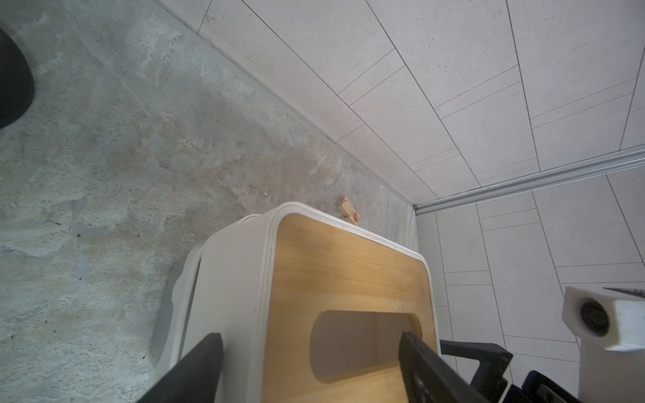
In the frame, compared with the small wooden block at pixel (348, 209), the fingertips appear lower.
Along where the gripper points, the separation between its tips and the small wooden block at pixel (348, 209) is 36 centimeters.
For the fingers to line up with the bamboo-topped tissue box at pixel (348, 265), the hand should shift 2 centimeters right.
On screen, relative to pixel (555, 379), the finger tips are higher.
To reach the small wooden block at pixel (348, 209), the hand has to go right.
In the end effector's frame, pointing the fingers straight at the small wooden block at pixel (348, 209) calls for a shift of 7 centimeters right and 12 centimeters down.
